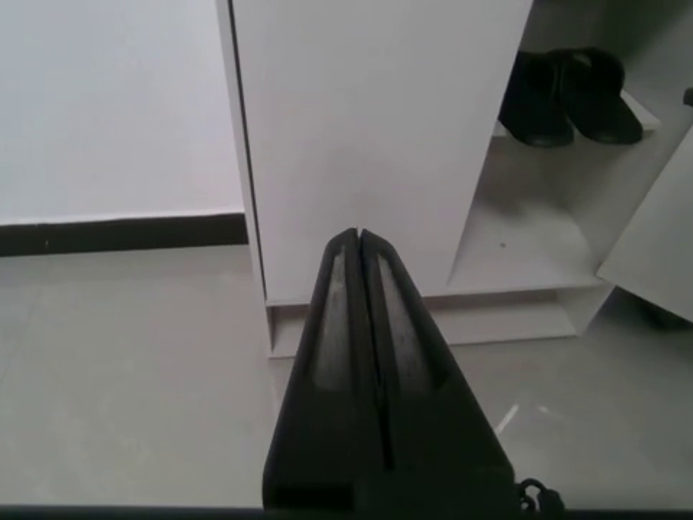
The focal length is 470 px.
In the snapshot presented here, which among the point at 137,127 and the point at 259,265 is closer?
the point at 259,265

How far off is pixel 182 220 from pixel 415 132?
0.448 m

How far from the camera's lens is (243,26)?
333mm

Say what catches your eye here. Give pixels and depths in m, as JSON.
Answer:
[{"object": "floor", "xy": [77, 390], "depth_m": 0.607}, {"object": "cabinet", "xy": [365, 130], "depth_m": 0.410}]

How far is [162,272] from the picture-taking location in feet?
2.391

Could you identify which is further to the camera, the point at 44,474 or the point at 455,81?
the point at 44,474

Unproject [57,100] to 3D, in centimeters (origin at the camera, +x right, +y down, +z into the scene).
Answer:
(-37.7, -20.7, 58.5)

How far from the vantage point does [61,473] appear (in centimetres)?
54.1

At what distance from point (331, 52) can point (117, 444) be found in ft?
1.711

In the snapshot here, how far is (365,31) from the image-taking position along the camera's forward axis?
35.0cm

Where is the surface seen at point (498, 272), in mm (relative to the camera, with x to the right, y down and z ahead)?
(196, 16, 623)

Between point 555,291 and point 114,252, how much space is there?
0.709 metres

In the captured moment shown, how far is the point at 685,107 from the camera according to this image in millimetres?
482

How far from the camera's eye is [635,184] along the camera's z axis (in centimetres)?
55.2

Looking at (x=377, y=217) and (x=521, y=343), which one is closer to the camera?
(x=377, y=217)

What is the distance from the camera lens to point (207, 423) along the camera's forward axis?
592 mm

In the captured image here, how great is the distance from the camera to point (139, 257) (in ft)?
2.429

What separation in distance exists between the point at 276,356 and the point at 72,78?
1.459 ft
